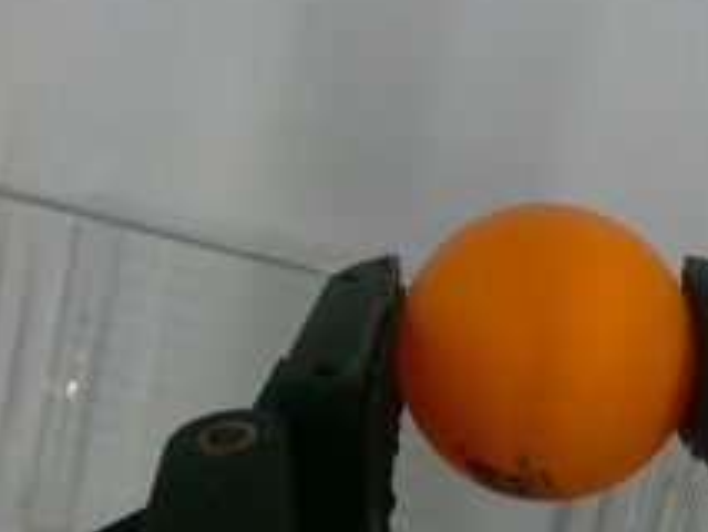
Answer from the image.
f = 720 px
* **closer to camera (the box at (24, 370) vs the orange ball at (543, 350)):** the orange ball
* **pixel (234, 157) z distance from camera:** 30.5 cm
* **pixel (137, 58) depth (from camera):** 32.2 cm
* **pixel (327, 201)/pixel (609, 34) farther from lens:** pixel (327, 201)
